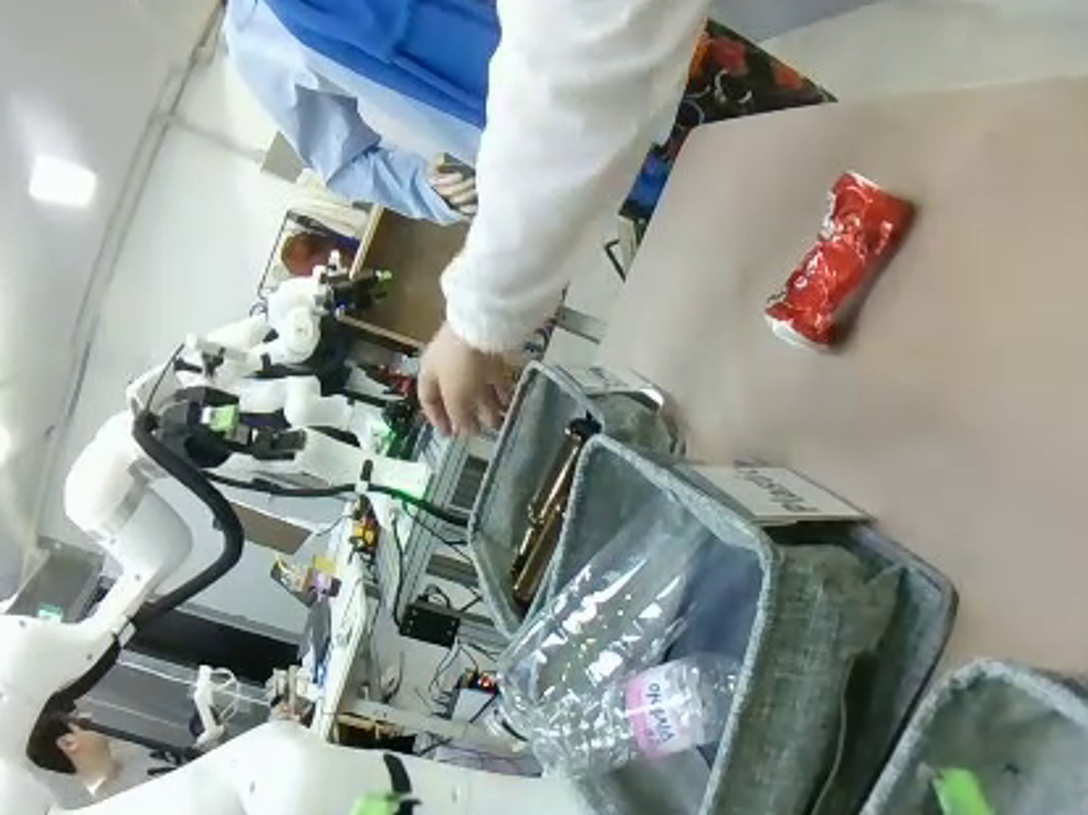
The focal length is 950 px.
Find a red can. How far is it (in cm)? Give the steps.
Location: (837, 256)
Opposite edges: (809, 250), (874, 285)
Size in the image = sqrt((874 - 809)**2 + (285 - 250)**2) = 74 px
True size ~ 5.0 cm
Depth = focal length * true size / size in the image = 950 * 5.0 / 74 = 64.2 cm
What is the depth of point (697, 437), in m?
0.793
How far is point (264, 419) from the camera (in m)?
1.035
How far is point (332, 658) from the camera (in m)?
2.521
